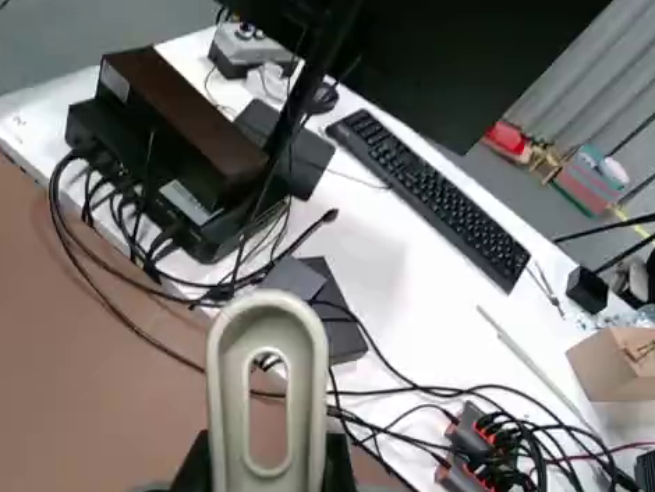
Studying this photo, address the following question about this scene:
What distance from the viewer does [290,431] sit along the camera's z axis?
0.437 feet

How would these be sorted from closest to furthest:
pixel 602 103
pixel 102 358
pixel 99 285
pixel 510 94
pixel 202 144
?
pixel 102 358, pixel 99 285, pixel 202 144, pixel 510 94, pixel 602 103

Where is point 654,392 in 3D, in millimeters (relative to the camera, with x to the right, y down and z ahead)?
(550, 247, 914)

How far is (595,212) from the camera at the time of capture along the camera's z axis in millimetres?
2912

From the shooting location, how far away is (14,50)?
1821 mm

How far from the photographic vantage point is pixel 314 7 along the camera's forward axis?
0.77 metres

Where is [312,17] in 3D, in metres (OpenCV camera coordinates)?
(-0.021, -0.317, 0.775)

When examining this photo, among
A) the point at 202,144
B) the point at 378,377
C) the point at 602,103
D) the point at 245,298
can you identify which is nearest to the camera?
the point at 245,298

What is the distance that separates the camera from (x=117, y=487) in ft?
1.57

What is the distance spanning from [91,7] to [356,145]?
170.8 cm

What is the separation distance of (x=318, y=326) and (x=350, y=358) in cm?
57.4

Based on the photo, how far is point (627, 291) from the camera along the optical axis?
142.5 centimetres

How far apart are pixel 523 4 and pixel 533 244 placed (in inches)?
20.92

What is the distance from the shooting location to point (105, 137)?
2.231ft

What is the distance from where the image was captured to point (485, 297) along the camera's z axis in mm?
922

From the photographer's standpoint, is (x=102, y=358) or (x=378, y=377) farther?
(x=378, y=377)

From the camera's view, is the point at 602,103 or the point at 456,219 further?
the point at 602,103

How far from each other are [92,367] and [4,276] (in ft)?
0.46

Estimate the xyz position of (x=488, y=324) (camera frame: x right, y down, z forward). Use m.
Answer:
(0.259, 0.127, 0.879)

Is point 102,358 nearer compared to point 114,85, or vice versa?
point 102,358

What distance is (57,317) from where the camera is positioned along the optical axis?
1.825 feet

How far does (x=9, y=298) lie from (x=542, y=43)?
0.70 m

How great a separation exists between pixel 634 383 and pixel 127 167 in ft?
2.67
